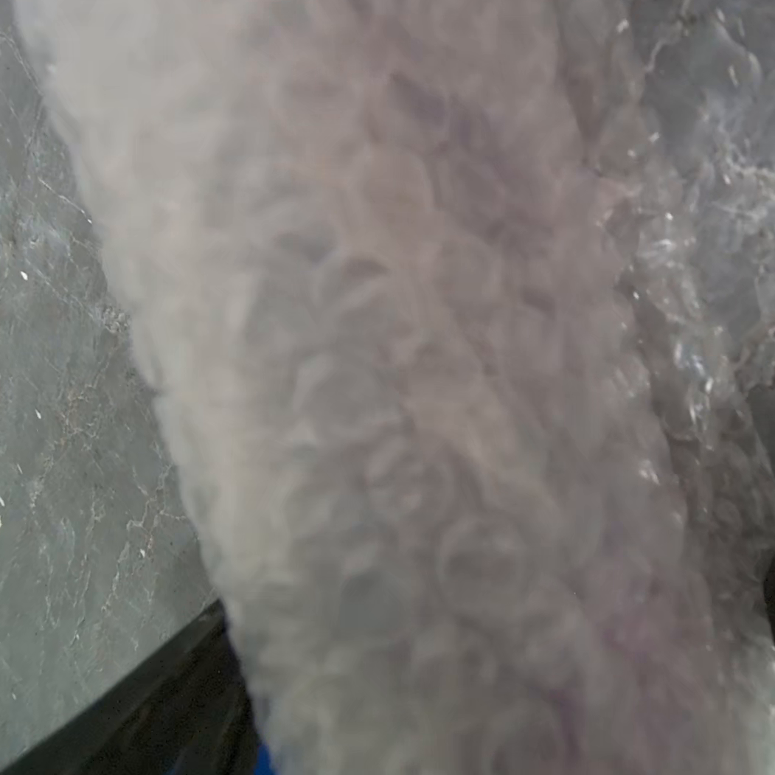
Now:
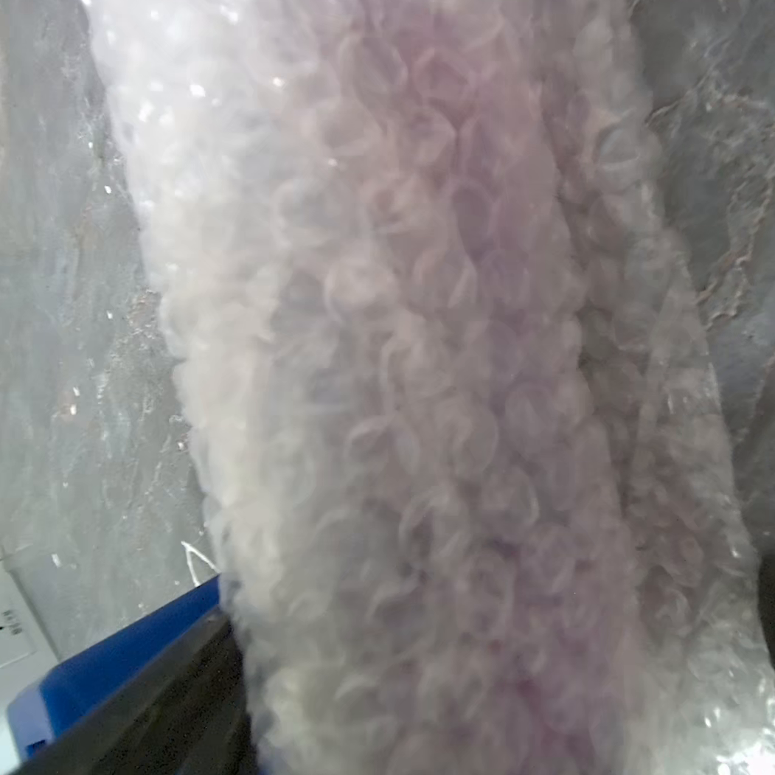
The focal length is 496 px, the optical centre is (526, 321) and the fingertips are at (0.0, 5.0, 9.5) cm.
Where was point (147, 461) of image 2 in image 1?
[101, 573]
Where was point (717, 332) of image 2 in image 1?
[755, 403]
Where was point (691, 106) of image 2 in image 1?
[708, 179]
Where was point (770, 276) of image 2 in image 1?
out of view
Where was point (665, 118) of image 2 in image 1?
[683, 191]
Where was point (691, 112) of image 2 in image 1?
[709, 185]
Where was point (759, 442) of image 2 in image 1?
out of view
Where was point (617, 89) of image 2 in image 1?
[631, 162]
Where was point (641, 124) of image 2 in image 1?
[657, 197]
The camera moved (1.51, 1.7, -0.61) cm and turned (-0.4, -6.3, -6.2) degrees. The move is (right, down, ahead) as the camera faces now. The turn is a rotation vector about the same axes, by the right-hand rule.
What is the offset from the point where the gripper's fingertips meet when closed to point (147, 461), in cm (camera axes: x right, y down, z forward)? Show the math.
Same point in image 1: (101, 573)
Lens distortion: small, but non-square pixels can throw off triangulation
Depth ≈ 23.7 cm
Right of the camera ≈ -18.1 cm
Down from the camera ≈ 6.3 cm
From the fingertips = (right, down, depth) - fingertips = (-18.1, 6.3, 23.7) - (0.0, 5.0, 9.5) = (-18.1, 1.3, 14.2) cm
Between the fingers? no
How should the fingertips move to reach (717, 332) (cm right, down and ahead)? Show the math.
Same point in image 1: (755, 403)
Lens distortion: small
Corrected for the turn = (755, 403) rotated by (0.4, 6.3, 6.2) degrees = (814, 433)
Disparity in y = 433 - 332 = 101 px
Pixels from centre = 433 - 321 = 112 px
Depth = (focal length × move down - pixels from centre × move ahead) / disparity = (496 × 1.7 - 112 × (-0.61)) / 101 = (843.2 - (-68.32)) / 101 = 911.52 / 101 = 9.0 cm
Right of the camera = (x - centre x) × depth / focal length = (717 - 526) × 9.0 / 496 = 3.5 cm
Down from the camera = (y - centre y) × depth / focal length = (332 - 321) × 9.0 / 496 = 0.2 cm
From the fingertips = (right, down, depth) - fingertips = (3.5, 0.2, 9.0) - (0.0, 5.0, 9.5) = (3.5, -4.8, -0.5) cm
Between the fingers? no
